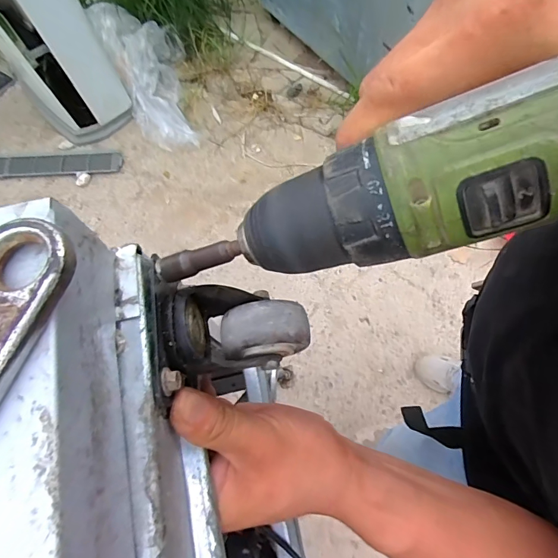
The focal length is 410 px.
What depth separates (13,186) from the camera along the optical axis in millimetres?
1557

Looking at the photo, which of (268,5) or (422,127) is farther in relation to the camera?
(268,5)

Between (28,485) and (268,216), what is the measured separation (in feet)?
0.367

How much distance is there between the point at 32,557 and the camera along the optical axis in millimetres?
109

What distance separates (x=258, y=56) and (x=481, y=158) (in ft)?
5.907

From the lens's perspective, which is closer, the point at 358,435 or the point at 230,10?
the point at 358,435

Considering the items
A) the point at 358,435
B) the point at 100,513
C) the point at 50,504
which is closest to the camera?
the point at 50,504

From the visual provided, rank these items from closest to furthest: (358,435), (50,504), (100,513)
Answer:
(50,504) < (100,513) < (358,435)

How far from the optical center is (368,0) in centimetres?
124.7

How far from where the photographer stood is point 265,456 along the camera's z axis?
0.211m

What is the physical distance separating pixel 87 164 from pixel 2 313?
1634 mm

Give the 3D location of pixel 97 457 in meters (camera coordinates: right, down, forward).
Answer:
(-0.060, 0.060, 0.140)

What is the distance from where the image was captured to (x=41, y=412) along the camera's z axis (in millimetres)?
122

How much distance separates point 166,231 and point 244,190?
0.328 metres

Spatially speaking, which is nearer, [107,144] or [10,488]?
[10,488]

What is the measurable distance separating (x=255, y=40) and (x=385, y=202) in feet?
6.077

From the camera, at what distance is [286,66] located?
1.642 m

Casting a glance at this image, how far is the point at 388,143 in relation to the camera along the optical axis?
0.137m

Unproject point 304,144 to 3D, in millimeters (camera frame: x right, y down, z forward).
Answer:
(101, -526, 1575)

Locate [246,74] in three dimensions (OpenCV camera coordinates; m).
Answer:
(-0.131, -0.841, 1.668)

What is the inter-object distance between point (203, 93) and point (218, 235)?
61.7 cm

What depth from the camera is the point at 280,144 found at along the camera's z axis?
1.574m

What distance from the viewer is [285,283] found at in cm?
136.7
